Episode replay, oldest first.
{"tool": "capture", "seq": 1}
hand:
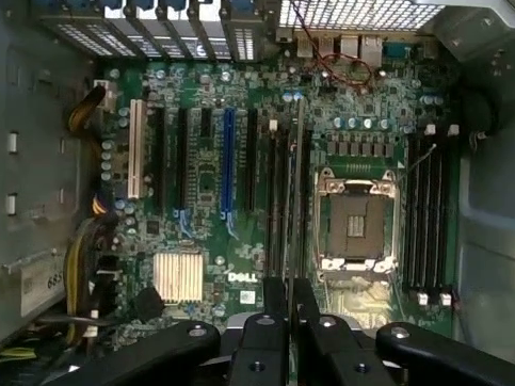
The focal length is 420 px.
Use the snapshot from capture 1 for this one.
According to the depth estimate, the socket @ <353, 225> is 37.8 cm from the camera.
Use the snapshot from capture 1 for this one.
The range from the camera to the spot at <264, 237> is 38.1 cm.
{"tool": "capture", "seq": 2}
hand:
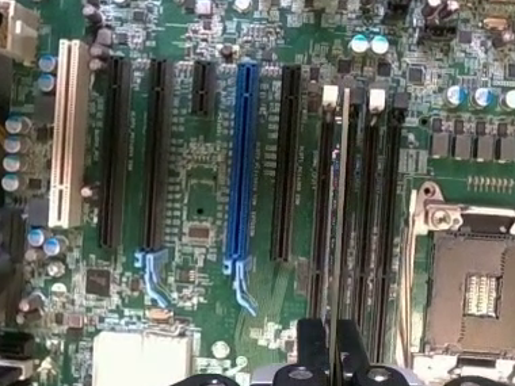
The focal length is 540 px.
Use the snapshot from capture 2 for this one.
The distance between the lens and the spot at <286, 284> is 25.4 cm.
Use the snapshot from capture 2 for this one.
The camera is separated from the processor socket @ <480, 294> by 24.5 cm.
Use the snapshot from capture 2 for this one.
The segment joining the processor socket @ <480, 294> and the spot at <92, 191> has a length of 18.7 cm.
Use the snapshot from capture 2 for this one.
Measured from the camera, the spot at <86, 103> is 25.5 cm away.
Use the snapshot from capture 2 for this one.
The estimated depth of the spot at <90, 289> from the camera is 26.2 cm.
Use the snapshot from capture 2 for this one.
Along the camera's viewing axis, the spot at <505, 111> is 24.2 cm out.
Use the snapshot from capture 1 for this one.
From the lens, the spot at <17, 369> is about 32.7 cm away.
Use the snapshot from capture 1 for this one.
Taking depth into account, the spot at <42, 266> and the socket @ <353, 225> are 25.3 cm apart.
